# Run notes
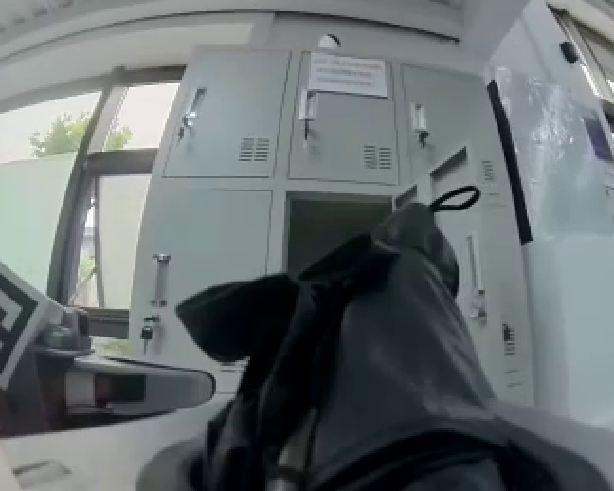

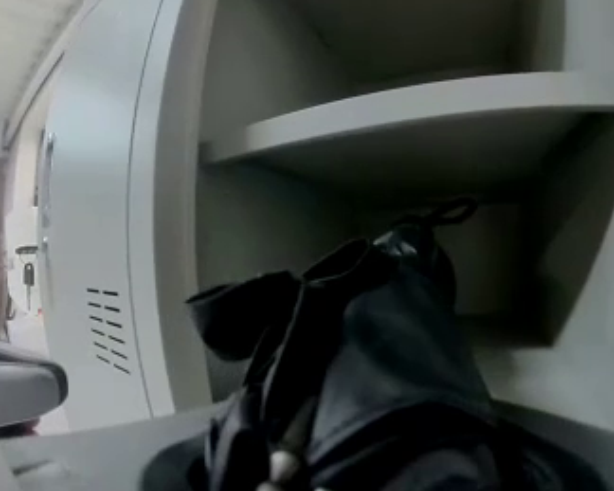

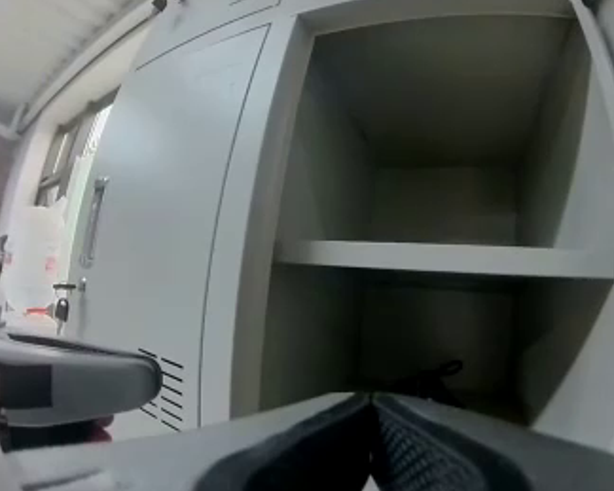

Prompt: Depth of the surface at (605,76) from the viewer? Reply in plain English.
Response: The camera is 10.7 cm from the surface at (605,76).

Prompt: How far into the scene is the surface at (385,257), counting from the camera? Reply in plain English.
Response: 21.4 cm from the camera.

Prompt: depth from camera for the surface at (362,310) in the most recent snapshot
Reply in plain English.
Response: Estimated at 54.6 cm.

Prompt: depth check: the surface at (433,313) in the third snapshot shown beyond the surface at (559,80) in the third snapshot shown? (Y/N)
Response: Y

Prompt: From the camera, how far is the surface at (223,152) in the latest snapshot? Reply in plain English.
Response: It's roughly 23.6 cm from the lens.

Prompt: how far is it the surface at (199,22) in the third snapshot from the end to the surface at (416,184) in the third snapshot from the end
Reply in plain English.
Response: Around 164.1 cm.

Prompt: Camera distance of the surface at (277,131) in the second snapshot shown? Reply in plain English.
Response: It's roughly 18.6 cm from the lens.

